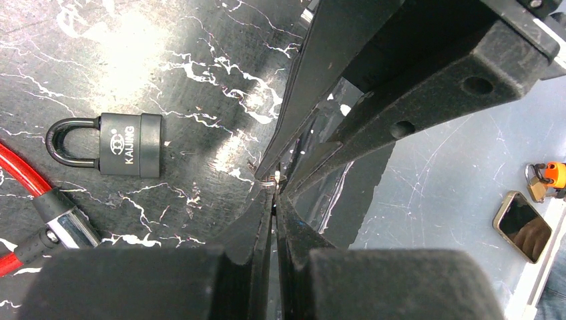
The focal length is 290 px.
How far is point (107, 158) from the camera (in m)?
0.24
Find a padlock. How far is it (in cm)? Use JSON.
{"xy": [130, 131], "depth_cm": 23.9}
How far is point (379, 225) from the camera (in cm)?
38.1
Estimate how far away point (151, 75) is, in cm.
26.4
